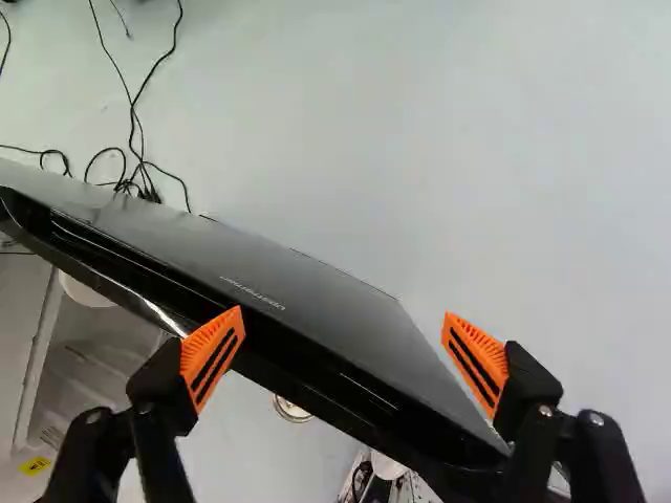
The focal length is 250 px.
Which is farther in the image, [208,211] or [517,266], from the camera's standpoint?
[208,211]

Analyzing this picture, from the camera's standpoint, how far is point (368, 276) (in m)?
0.945

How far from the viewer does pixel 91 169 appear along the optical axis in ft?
3.622

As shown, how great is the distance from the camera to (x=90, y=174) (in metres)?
1.104

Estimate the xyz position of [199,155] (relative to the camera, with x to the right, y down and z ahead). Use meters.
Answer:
(-0.607, -0.444, 1.044)

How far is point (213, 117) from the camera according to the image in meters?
1.041

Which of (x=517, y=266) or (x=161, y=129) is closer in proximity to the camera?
(x=517, y=266)

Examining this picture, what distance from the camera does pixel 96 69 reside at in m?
1.117

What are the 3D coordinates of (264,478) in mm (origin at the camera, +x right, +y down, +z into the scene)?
(-302, 821, 930)

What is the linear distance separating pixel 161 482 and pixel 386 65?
1.233 m

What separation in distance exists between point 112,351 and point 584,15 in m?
1.947

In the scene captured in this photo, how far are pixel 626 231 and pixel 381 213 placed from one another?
0.850 m

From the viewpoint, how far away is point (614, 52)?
86.1cm

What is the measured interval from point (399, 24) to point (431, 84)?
0.911ft

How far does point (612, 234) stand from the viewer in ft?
2.770

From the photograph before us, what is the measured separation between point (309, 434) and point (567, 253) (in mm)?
1134

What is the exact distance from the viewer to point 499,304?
2.896 ft

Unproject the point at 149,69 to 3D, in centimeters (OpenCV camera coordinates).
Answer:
(-86.7, -85.3, 108.4)

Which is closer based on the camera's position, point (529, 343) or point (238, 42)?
point (529, 343)

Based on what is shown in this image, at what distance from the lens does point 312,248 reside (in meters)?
0.976

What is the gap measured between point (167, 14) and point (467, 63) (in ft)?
4.325
